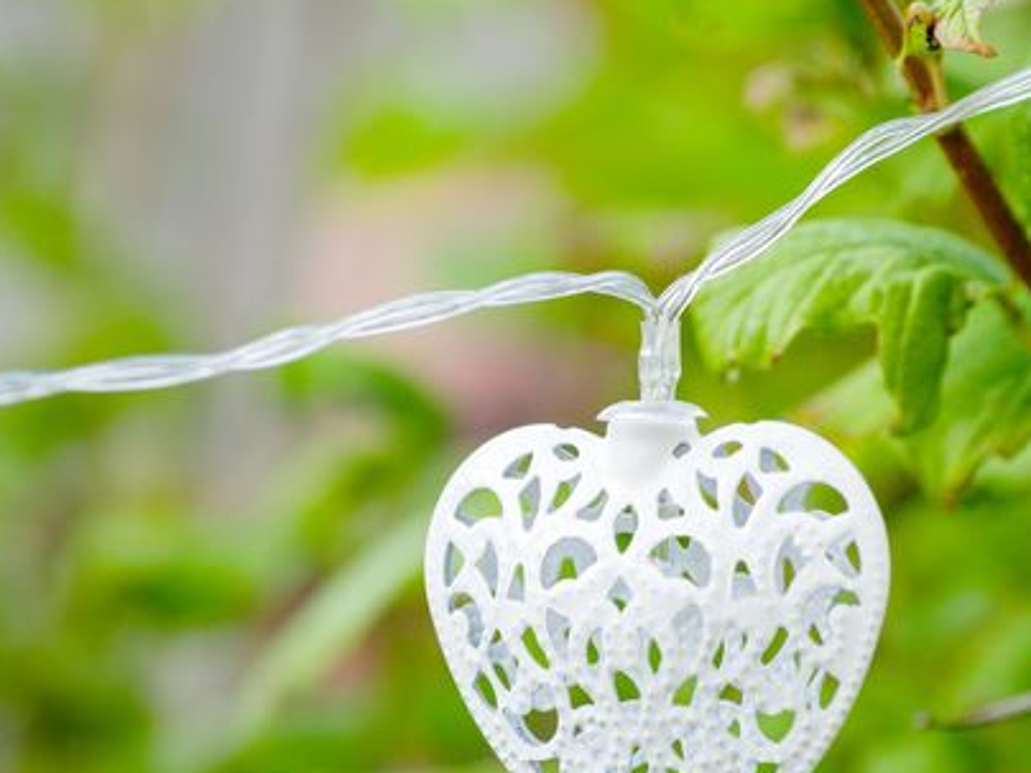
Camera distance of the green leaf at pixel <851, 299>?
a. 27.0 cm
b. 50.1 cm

a.

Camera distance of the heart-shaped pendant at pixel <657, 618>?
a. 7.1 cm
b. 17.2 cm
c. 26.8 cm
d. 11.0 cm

c.

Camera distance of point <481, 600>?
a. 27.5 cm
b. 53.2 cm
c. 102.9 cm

a.

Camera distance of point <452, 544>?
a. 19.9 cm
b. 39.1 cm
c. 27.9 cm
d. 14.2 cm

c.

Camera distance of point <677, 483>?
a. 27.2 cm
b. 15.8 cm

a.

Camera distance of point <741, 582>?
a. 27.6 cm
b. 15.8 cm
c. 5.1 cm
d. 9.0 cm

a.

